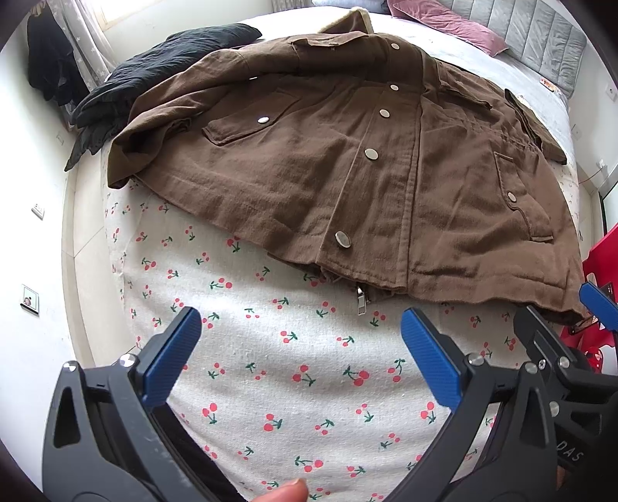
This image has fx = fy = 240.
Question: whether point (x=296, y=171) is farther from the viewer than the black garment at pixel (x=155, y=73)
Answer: No

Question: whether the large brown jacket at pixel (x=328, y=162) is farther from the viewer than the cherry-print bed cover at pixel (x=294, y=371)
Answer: Yes

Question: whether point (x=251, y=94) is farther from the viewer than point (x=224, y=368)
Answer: Yes

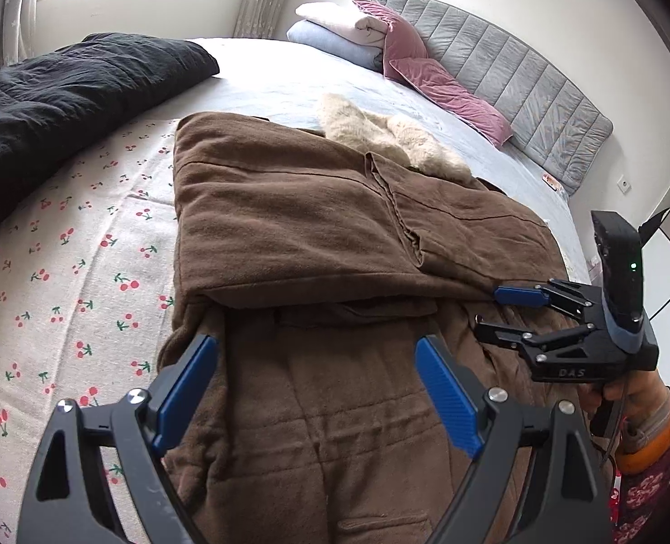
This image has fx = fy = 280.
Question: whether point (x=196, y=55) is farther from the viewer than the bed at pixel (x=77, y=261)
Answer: Yes

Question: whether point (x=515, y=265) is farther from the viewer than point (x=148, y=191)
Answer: Yes

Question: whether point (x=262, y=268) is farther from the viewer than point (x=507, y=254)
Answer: No

